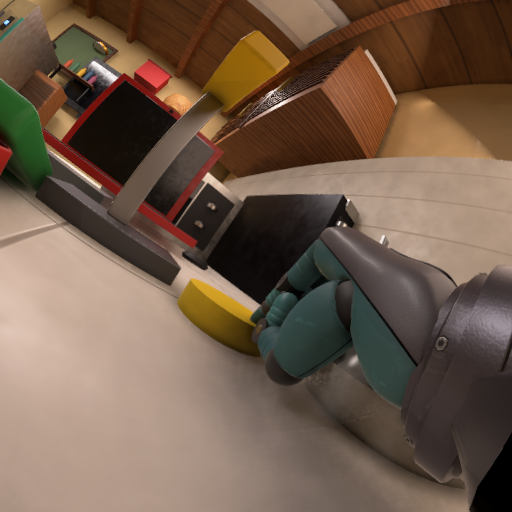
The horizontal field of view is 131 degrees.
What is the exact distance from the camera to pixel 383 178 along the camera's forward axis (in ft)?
2.64

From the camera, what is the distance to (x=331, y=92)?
90.0 cm

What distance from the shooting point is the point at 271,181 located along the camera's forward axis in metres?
1.55

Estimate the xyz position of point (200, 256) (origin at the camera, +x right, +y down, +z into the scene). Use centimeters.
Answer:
(-31.8, 0.3, 125.5)

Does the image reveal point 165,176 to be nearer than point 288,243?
No

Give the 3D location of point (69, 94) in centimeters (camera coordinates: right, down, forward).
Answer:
(-249.3, -215.9, 166.5)

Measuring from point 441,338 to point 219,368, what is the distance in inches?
3.87

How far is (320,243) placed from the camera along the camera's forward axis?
0.388 feet

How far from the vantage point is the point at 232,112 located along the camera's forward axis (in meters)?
2.99

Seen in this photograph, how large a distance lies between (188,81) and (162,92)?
0.45 m

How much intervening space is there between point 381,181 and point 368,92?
81.4 cm

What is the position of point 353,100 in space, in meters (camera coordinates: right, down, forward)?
(0.565, -0.901, 0.991)

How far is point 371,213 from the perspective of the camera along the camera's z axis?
2.529 ft

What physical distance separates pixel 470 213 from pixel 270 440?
2.614 ft

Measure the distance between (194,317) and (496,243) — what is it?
748mm

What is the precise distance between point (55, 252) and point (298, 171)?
1426mm

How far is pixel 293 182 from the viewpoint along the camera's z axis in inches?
51.84

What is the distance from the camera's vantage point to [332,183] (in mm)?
1038

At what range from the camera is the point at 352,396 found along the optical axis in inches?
4.07

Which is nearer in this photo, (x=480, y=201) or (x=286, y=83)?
(x=480, y=201)

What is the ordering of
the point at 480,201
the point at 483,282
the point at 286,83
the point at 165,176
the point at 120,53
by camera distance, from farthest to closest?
the point at 120,53, the point at 286,83, the point at 165,176, the point at 480,201, the point at 483,282

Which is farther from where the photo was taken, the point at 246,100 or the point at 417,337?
the point at 246,100

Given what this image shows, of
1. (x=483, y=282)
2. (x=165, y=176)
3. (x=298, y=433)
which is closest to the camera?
(x=483, y=282)
